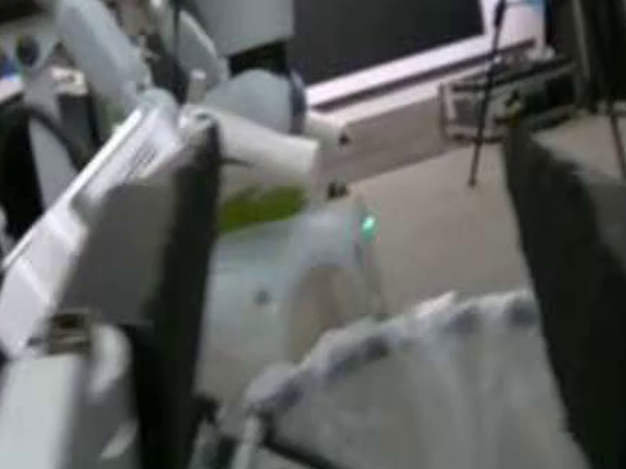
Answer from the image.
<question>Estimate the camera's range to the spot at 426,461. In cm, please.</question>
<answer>approx. 24.1 centimetres</answer>
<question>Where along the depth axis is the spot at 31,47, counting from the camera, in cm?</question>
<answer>approx. 185.2 centimetres</answer>
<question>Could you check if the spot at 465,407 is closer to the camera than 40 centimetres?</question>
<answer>yes</answer>
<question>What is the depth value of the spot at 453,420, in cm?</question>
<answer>approx. 24.0 centimetres</answer>
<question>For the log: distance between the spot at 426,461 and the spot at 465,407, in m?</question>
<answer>approx. 0.019 metres</answer>
